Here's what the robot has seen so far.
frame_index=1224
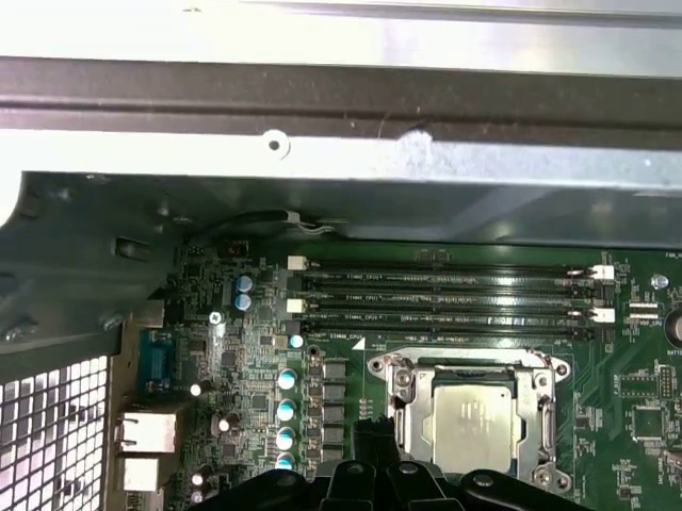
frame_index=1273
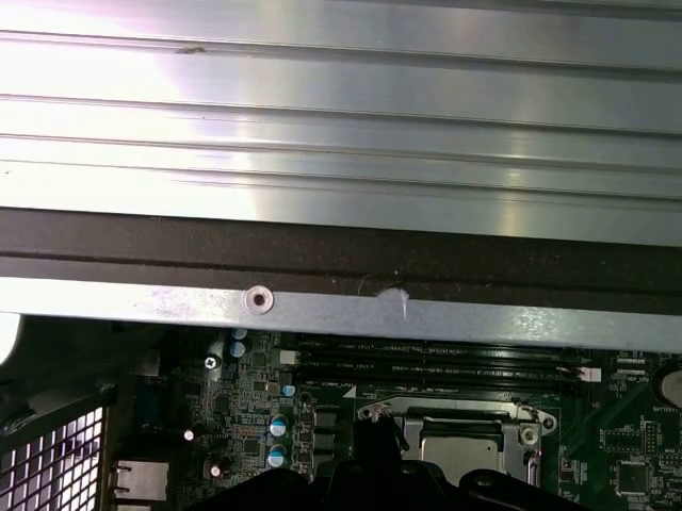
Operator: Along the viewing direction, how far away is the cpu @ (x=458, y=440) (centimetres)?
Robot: 20.8 cm
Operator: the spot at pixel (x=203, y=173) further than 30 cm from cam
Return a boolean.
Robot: false
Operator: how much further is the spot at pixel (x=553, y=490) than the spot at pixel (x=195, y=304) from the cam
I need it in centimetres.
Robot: 14.3 cm
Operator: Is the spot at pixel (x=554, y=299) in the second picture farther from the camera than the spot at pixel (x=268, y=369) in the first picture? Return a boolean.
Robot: false
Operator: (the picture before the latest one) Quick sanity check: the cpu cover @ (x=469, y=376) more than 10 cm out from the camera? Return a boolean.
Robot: true
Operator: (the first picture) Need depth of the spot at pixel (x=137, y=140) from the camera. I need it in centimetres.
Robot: 6.8 cm
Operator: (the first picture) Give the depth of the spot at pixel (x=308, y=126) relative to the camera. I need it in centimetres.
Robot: 6.8 cm
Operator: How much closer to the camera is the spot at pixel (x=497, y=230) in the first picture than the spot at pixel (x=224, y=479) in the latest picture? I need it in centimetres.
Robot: 2.9 cm
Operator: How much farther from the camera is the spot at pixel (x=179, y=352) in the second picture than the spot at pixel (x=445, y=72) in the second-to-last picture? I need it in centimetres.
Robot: 15.0 cm
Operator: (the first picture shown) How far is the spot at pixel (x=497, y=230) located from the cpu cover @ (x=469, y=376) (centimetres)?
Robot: 7.5 cm
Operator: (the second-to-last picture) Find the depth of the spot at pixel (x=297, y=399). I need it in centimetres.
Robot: 21.1 cm
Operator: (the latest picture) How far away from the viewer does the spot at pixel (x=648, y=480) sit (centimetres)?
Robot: 21.6 cm
